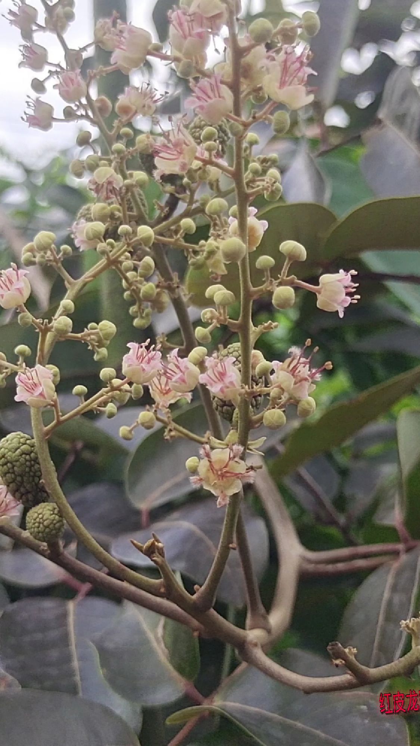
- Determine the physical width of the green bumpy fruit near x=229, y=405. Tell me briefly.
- Something like 0.3 in.
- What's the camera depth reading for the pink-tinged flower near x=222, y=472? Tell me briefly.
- The depth is 5.1 in.
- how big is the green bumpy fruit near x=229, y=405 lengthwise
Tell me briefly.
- I'd guess 0.5 in.
